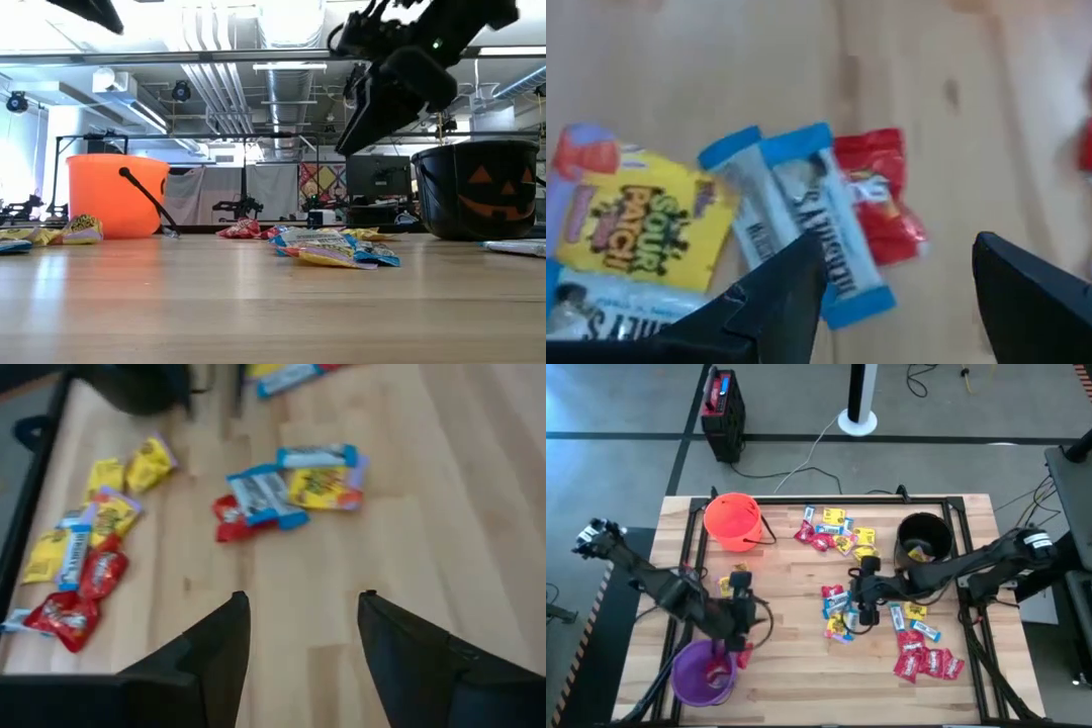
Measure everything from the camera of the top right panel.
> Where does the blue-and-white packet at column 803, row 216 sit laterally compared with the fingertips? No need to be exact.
Left 40 millimetres
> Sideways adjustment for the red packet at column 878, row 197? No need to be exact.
Left 5 millimetres
